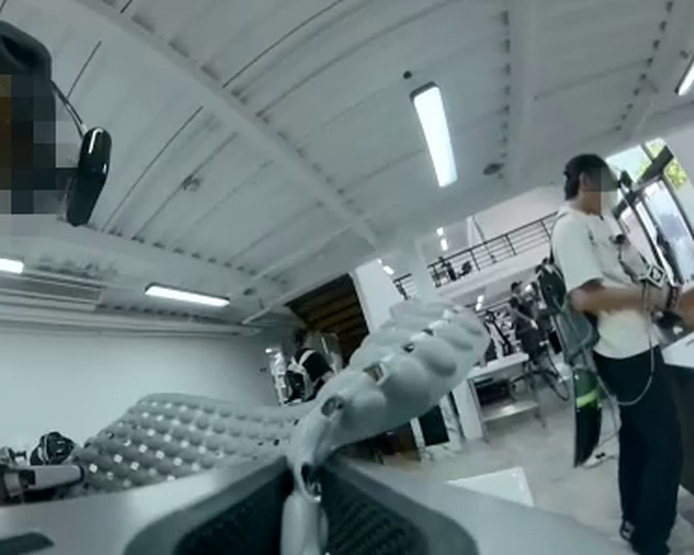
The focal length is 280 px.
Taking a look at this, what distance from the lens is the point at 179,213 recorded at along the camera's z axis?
3.27m

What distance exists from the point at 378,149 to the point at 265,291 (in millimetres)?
3092

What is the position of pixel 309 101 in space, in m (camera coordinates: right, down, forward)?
(-0.342, -1.820, 2.700)

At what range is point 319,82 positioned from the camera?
253.3 cm

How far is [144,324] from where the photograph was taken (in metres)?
3.57

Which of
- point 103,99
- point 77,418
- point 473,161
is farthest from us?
point 473,161

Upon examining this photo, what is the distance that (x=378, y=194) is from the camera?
14.059ft

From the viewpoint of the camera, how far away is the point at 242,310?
16.895ft

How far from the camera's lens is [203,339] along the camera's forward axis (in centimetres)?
452.3

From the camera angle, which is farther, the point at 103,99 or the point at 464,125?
the point at 464,125

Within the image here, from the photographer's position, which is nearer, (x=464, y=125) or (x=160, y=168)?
(x=160, y=168)

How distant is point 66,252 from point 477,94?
17.687 feet

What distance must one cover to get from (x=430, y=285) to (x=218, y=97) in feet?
10.04

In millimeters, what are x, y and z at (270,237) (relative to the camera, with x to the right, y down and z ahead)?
(-1235, -674, 4504)

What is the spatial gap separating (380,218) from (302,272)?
5.407 feet

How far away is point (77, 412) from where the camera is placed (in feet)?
7.20

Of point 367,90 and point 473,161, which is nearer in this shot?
point 367,90

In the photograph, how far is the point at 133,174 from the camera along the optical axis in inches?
95.38

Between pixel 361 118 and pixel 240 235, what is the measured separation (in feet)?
8.28

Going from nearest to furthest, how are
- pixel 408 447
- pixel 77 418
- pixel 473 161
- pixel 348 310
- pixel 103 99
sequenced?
pixel 103 99 < pixel 77 418 < pixel 408 447 < pixel 473 161 < pixel 348 310

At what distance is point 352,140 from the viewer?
3.48 meters

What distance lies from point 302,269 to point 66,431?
427.6 centimetres

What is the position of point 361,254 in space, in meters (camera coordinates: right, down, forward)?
(0.250, -0.388, 4.700)
